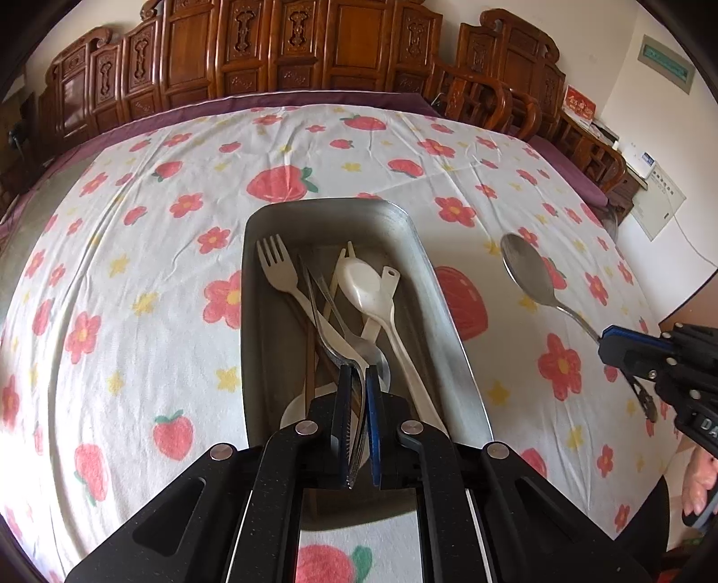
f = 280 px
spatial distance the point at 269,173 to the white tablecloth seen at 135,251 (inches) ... 7.2
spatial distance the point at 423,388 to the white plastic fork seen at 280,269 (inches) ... 5.3
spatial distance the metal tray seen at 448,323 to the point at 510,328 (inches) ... 4.3
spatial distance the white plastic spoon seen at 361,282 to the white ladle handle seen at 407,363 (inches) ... 2.5
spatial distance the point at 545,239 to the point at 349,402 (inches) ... 14.4
